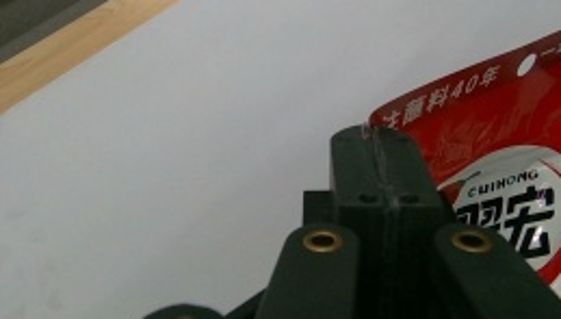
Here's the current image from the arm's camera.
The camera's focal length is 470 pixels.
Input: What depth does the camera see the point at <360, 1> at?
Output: From the viewpoint of this photo, the point at <360, 1> is 366 millimeters away.
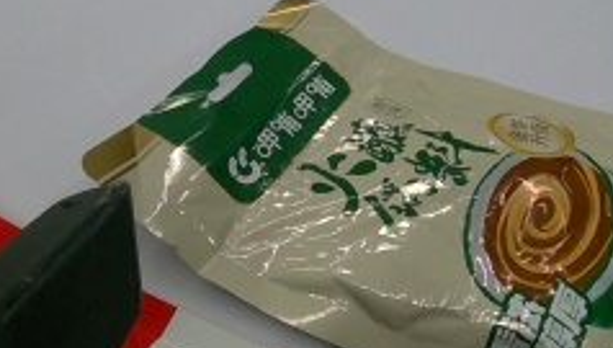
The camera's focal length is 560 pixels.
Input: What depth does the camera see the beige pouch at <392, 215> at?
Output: From the viewpoint of this photo, the beige pouch at <392, 215> is 175 millimeters away.
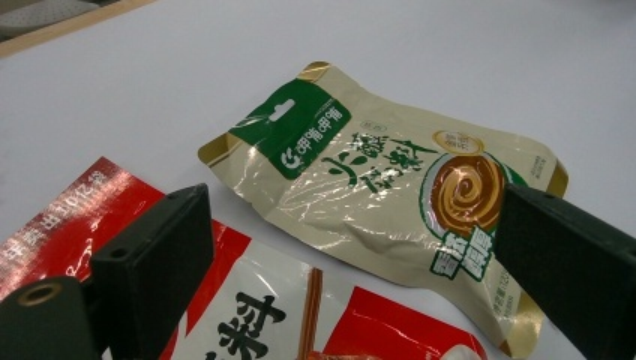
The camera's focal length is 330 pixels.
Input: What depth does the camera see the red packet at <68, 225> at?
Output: From the viewpoint of this photo, the red packet at <68, 225> is 163 millimeters away.
